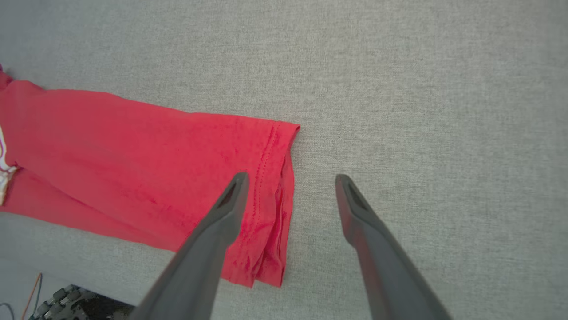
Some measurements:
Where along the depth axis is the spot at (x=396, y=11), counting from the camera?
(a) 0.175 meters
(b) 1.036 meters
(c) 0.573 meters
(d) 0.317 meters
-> a
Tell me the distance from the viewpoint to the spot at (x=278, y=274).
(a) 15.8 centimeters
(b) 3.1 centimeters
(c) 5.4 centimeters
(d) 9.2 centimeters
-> a
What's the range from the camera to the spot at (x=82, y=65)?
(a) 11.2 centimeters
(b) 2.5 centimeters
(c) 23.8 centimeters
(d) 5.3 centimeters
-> c
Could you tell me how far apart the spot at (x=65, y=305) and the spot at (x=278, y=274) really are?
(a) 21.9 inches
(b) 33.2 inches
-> a
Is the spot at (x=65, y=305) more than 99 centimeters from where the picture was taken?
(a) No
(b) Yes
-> a
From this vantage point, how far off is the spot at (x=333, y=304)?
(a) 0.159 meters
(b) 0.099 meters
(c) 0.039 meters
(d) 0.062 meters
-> a
